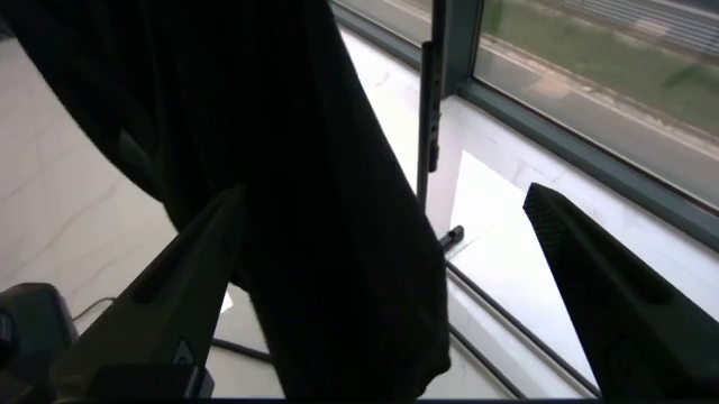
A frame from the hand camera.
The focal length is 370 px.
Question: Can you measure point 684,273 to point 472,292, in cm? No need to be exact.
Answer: 62 cm.

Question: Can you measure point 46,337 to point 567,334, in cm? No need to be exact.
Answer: 112 cm.

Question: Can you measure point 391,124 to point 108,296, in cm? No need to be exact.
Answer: 124 cm.

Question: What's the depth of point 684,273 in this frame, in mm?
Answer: 1057 mm.

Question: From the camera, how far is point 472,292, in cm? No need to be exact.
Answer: 110 cm.

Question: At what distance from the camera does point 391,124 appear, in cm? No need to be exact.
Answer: 158 cm.

